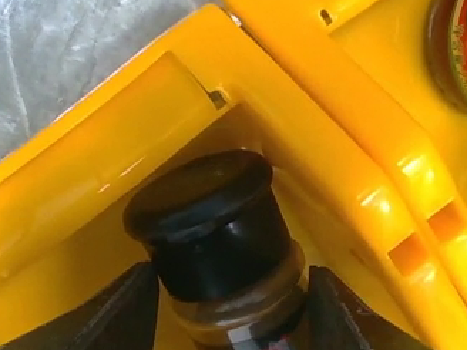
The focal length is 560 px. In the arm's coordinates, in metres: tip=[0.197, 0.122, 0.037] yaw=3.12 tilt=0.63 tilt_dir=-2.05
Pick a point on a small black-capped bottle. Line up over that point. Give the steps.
Small black-capped bottle: pixel (208, 221)
Where the gripper would land: (233, 276)
Offset right in the image: about -0.009 m
Offset up in the image: about 0.022 m
Image right, in the arm's axes = (cos(yaw), sin(yaw)) = (cos(3.12), sin(3.12)) = (-1.000, 0.022)
Image up, in the arm's axes = (-sin(yaw), cos(yaw)) = (-0.022, -1.000)
Move = offset right * image right + offset up * image up = -0.009 * (-1.000, 0.022) + 0.022 * (-0.022, -1.000) = (0.009, -0.022) m
Target = tip + move = (0.197, 0.122) + (0.009, -0.022) = (0.206, 0.100) m
Length of the move = sqrt(0.009^2 + (-0.022)^2) = 0.024 m
Lined up already (within 0.02 m)? 0.024 >= 0.02, so no
